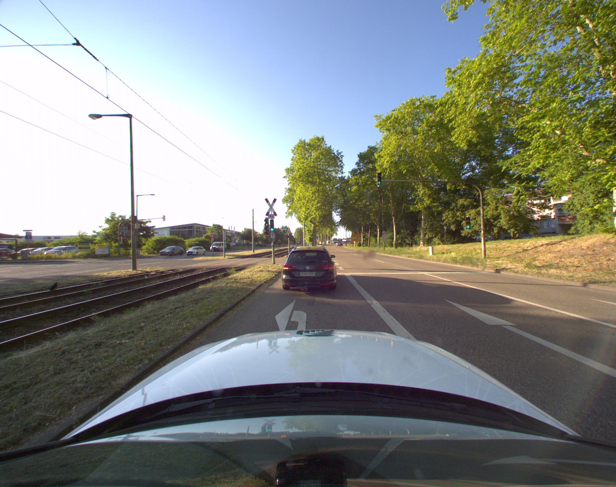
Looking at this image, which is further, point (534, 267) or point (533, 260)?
point (533, 260)

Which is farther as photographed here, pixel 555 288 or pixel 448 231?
pixel 448 231

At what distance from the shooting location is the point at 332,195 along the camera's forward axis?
3575cm

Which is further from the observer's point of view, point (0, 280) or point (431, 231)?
point (431, 231)

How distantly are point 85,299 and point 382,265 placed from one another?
14.4m

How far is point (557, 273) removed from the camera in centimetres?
944

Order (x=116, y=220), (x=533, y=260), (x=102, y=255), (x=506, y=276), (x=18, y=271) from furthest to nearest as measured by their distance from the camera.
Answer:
(x=116, y=220), (x=102, y=255), (x=18, y=271), (x=533, y=260), (x=506, y=276)

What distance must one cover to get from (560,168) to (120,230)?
49.2 metres

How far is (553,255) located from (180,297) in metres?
17.2

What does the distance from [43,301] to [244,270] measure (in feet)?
23.2

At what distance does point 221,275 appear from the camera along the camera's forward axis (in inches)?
446

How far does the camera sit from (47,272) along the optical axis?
1652 centimetres

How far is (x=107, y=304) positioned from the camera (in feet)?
21.6

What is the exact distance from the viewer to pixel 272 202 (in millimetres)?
15682

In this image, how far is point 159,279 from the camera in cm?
1157

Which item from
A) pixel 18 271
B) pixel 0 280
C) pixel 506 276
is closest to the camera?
pixel 506 276

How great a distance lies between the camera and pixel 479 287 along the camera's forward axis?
7.79 m

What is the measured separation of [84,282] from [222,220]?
63.6 meters

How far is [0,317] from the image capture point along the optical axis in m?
5.37

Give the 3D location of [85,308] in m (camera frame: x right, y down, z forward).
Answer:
(-6.22, 1.80, 6.33)

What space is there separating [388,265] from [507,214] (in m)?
16.7

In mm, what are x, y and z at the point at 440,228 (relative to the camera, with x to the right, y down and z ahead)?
(22190, -2380, 40077)

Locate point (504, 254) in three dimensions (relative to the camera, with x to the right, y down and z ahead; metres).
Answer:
(12.65, 0.81, 15.17)
